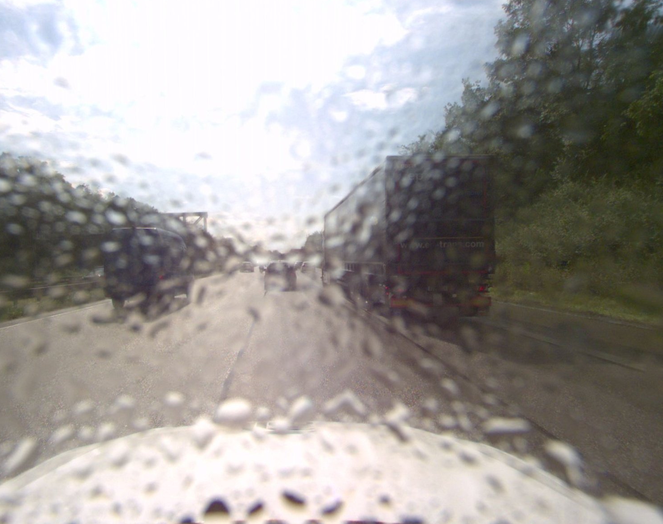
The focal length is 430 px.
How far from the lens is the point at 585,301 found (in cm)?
1666

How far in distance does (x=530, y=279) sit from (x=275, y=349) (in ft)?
53.7

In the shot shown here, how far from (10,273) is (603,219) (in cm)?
5711

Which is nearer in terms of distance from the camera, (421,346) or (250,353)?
(250,353)

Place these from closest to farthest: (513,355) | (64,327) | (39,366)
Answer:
(39,366) → (513,355) → (64,327)

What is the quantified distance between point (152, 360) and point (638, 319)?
1211 centimetres

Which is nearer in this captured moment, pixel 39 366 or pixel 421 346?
pixel 39 366

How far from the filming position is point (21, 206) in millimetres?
51057

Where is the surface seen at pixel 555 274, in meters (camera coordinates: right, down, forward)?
(8.87, 0.50, 19.18)

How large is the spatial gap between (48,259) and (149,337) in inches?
2606

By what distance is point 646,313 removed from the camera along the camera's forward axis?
13896 mm

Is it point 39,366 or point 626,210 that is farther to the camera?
point 626,210

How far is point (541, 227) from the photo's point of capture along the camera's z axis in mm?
22700

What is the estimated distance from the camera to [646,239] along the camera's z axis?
1610cm

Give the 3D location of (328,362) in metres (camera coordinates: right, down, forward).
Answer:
(-0.10, 1.49, 6.57)

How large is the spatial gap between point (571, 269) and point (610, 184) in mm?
9603

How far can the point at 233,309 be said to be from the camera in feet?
45.4

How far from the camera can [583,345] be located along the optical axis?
846cm

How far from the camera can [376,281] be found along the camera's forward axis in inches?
499

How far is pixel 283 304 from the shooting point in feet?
51.2

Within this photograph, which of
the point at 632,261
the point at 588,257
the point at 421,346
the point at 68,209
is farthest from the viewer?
the point at 68,209

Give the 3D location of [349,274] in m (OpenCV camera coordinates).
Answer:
(0.57, 0.46, 17.41)

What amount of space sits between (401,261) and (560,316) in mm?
5528
